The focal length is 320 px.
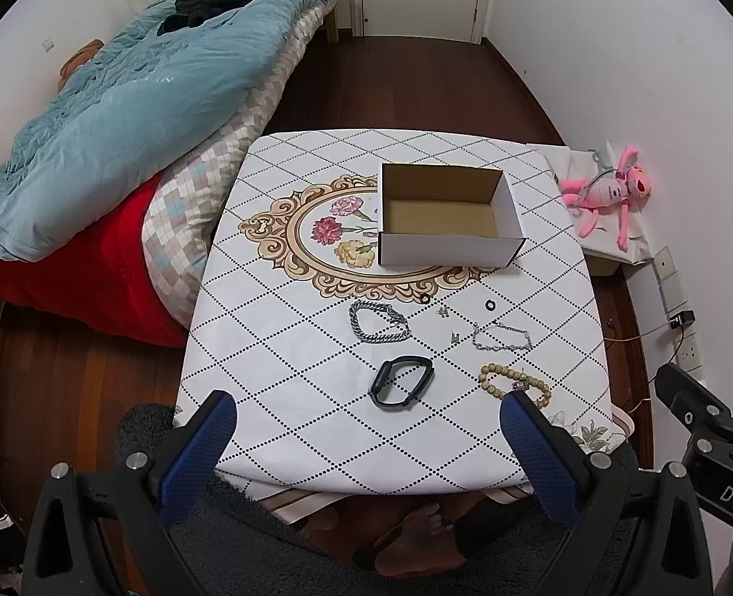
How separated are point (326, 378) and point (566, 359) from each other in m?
0.302

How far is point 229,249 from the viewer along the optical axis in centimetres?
42.5

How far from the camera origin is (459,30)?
1.600 meters

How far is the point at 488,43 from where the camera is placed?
159.0 cm

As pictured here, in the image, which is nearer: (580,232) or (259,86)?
(259,86)

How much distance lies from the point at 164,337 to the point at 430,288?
520 millimetres

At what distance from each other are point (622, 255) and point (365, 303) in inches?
31.56

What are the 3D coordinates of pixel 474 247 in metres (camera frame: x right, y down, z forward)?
(0.128, -0.060, 0.362)

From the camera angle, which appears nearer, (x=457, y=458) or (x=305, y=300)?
(x=457, y=458)

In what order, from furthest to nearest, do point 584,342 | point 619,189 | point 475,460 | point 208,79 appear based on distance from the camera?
point 619,189, point 208,79, point 584,342, point 475,460

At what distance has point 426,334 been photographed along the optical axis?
370mm

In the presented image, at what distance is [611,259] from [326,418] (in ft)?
2.879

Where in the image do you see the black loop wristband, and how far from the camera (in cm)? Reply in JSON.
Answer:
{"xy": [401, 381], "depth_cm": 34.7}

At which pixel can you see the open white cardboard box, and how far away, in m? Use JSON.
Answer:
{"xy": [447, 223], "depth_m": 0.433}

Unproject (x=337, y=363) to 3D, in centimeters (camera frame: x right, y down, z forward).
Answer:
(-3.3, 7.4, 35.7)

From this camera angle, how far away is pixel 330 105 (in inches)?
50.20

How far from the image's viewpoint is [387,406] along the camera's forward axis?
0.334 meters

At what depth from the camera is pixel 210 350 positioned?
14.33 inches

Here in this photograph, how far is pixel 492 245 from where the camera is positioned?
35.6 cm
